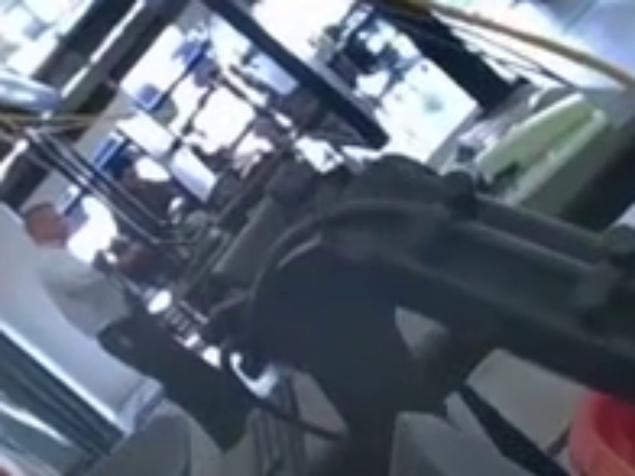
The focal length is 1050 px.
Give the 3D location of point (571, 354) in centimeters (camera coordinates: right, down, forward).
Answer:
(8.2, 3.9, 35.5)

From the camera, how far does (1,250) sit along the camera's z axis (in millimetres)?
5028

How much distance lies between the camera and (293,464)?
115.9 centimetres

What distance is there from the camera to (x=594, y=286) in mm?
351

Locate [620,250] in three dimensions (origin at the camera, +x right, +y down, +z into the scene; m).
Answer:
(0.098, 0.005, 0.358)

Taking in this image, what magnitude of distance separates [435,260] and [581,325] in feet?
0.18

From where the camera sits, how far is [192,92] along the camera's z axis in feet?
15.82

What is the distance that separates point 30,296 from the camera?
501.6cm

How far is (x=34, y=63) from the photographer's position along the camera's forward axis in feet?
16.58

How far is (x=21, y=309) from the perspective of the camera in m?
5.00

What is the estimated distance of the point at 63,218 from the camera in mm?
4850

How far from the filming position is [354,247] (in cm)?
39.7

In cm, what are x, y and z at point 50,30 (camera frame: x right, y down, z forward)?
(-131.3, -101.1, 505.7)
